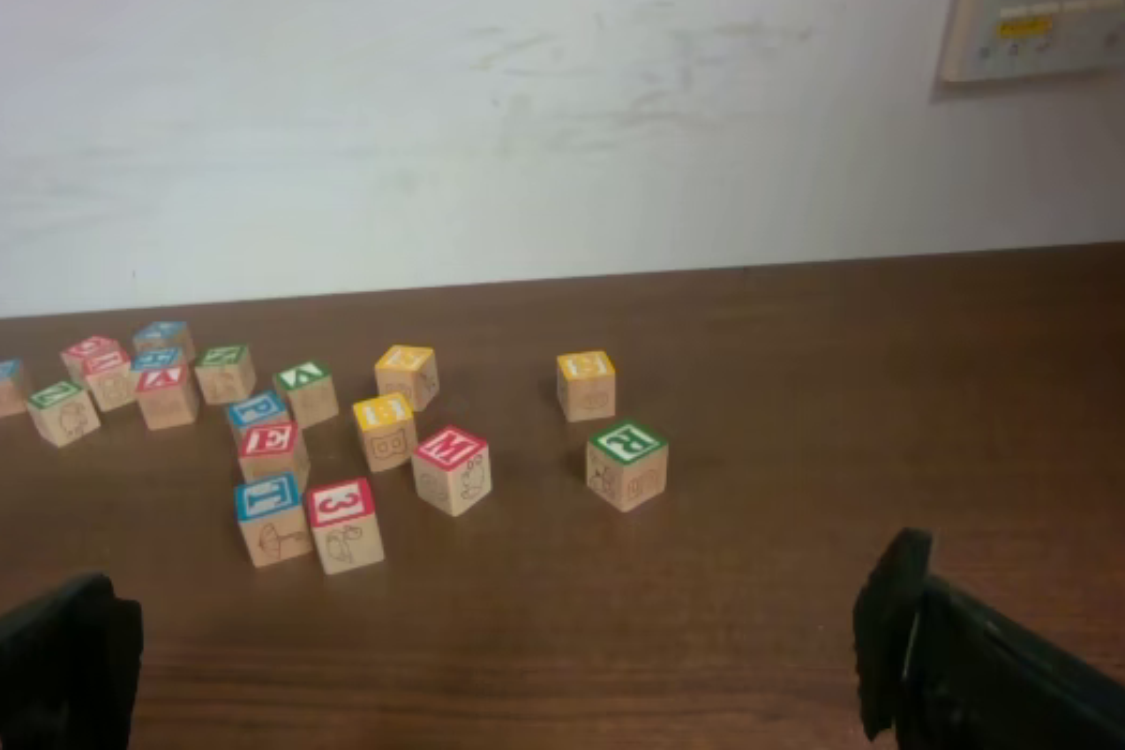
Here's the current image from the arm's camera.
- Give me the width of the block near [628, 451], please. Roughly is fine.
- Somewhere near 0.05 m.
